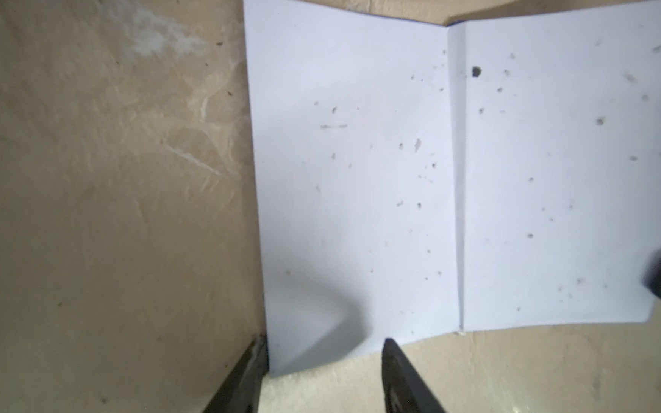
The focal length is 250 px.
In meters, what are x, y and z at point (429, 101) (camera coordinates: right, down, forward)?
(0.038, -0.038, 0.099)

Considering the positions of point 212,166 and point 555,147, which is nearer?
point 212,166

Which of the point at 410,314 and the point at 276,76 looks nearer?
the point at 276,76

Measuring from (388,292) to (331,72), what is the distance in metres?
0.080

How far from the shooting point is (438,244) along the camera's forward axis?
105 millimetres

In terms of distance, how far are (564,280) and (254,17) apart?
0.552ft

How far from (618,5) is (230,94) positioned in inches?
6.68

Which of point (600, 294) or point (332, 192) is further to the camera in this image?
point (600, 294)

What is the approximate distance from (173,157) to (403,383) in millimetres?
96

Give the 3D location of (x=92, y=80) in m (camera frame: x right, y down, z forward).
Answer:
(-0.069, -0.034, 0.072)

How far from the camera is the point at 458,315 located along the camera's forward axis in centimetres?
11.1

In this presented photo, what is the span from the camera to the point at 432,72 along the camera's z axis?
0.322 feet

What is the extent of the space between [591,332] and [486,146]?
111mm

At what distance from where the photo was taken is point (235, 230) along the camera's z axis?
8.5cm

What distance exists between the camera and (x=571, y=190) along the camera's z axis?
4.49 inches

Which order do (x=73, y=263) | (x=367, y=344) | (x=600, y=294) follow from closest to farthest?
1. (x=73, y=263)
2. (x=367, y=344)
3. (x=600, y=294)

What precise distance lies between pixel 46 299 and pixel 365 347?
0.105m

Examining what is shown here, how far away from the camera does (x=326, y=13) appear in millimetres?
86

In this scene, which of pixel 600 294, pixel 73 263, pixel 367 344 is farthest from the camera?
pixel 600 294

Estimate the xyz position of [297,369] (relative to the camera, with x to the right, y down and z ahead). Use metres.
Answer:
(-0.012, 0.057, 0.095)

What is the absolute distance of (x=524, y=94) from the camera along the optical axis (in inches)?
4.17

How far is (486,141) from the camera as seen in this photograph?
0.105m

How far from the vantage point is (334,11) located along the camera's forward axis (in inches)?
3.43
